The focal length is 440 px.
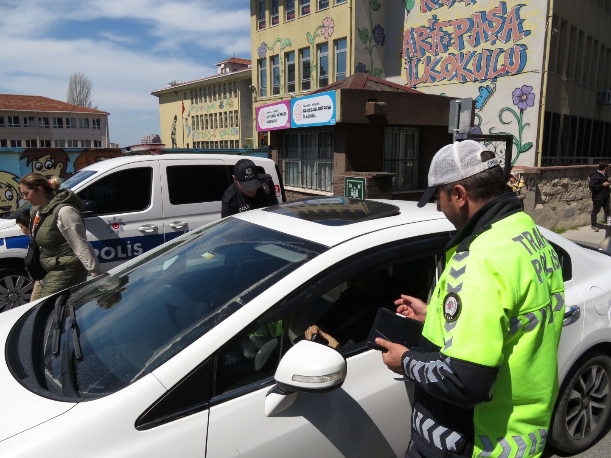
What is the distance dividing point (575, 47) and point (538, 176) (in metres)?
6.41

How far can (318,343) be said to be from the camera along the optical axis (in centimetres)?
157

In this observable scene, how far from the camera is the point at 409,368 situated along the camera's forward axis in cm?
143

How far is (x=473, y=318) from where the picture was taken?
1267 millimetres

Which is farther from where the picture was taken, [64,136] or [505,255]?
[64,136]

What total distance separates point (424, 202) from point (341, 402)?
87 centimetres

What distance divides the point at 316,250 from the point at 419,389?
0.70m

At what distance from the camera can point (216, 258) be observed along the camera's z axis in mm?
2307

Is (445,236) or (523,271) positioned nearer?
(523,271)

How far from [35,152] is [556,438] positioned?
40.2 ft

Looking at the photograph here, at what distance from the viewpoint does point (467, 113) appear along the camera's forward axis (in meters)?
6.89

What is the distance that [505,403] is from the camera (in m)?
1.40

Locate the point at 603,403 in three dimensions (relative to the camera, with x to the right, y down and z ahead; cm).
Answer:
(182, 107, 270)

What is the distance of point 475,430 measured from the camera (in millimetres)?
1422

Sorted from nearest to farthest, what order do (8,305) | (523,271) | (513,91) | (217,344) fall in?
1. (523,271)
2. (217,344)
3. (8,305)
4. (513,91)

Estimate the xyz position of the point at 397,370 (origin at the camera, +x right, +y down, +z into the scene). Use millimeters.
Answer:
(320, 493, 1537)

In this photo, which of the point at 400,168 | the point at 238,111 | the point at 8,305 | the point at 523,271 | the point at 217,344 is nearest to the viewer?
the point at 523,271

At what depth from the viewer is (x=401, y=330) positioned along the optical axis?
69.3 inches

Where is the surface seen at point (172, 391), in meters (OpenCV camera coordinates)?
(-0.46, 0.56, 1.52)

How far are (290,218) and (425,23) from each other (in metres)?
16.8

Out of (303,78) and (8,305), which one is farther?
(303,78)

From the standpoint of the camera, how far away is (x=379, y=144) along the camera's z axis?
10453 mm

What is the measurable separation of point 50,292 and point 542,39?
14.0 metres
